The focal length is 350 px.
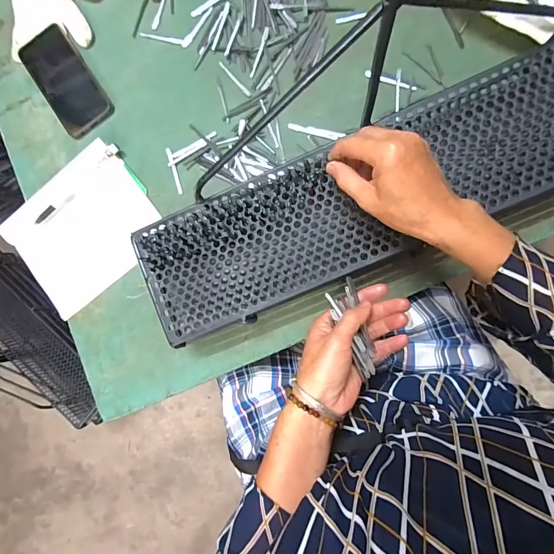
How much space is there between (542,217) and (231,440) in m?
0.498

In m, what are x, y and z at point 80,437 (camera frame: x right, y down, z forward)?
(-0.629, 0.514, 1.117)

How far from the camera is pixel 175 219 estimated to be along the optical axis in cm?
40.8

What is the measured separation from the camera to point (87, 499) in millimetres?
1167

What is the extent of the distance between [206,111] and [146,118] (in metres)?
0.088

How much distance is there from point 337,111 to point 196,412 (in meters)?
0.957

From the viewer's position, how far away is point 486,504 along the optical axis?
211 millimetres

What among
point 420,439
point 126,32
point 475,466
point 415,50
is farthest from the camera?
point 126,32

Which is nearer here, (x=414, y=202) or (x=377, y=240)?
(x=414, y=202)

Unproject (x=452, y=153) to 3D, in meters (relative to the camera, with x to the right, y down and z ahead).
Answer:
(0.185, -0.130, 0.369)

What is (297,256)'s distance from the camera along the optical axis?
0.388 m

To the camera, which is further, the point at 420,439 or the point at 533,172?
the point at 533,172

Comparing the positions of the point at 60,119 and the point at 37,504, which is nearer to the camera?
the point at 60,119

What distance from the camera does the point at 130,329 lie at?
0.479m

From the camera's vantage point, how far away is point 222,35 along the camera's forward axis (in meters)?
0.488

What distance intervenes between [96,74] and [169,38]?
0.120 meters

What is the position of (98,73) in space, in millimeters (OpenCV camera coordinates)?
(-261, -298, 511)

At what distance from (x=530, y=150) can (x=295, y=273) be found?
275 millimetres

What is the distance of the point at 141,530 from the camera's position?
1090mm

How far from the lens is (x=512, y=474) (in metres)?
0.221

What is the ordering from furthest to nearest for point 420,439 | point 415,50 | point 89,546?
point 89,546
point 415,50
point 420,439

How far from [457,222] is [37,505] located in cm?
151.0

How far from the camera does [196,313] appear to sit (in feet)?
1.303
